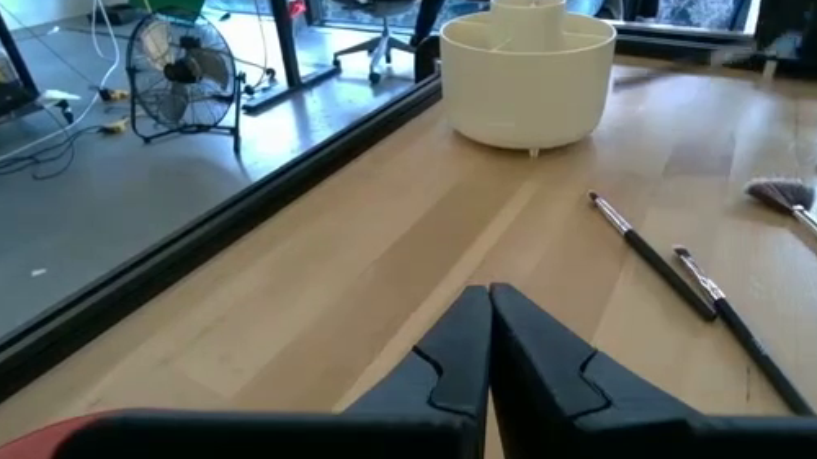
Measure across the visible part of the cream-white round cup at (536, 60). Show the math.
Actual size ≈ 15.4 cm
Opposite edges: (458, 133), (586, 14)
Size in the image = sqrt((586 - 458)^2 + (133 - 14)^2) = 175 px
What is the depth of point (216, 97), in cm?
247.8
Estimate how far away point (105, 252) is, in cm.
183.1
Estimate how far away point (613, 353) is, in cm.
27.0
